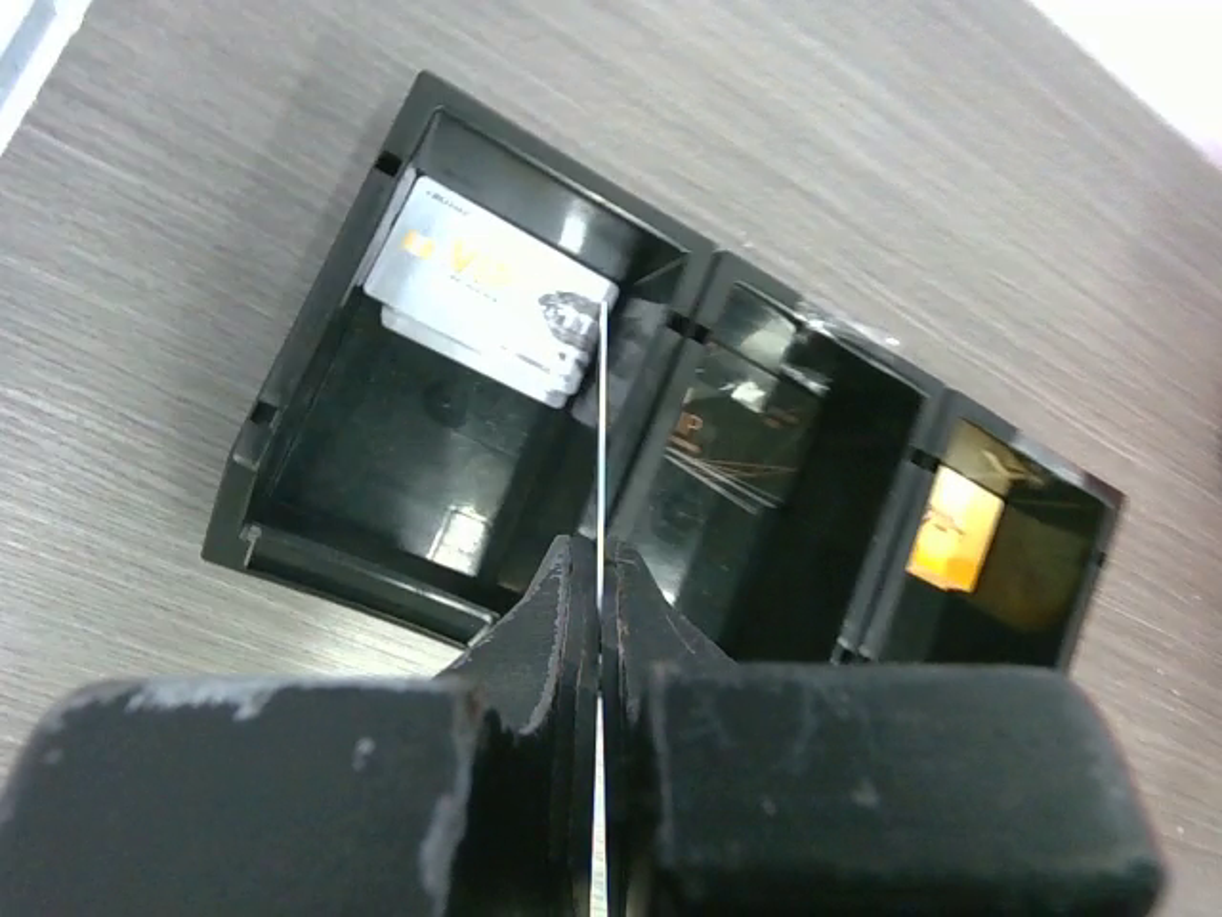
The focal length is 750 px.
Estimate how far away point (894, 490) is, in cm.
31.1
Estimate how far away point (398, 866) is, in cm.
2.9
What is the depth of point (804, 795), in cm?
3.1
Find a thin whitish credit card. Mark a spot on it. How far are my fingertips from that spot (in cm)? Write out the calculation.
Where the fingertips would meet: pixel (596, 554), depth: about 14.9 cm
Thin whitish credit card: pixel (468, 285), depth: about 31.2 cm
Ahead = object depth - fingertip depth = 31.2 - 14.9 = 16.3 cm
Right of the fingertips: about -5.7 cm
Down from the fingertips: about -9.2 cm
Straight-line distance = sqrt(ahead^2 + right^2 + down^2) = sqrt(16.3^2 + (-5.7)^2 + (-9.2)^2) = 19.6 cm
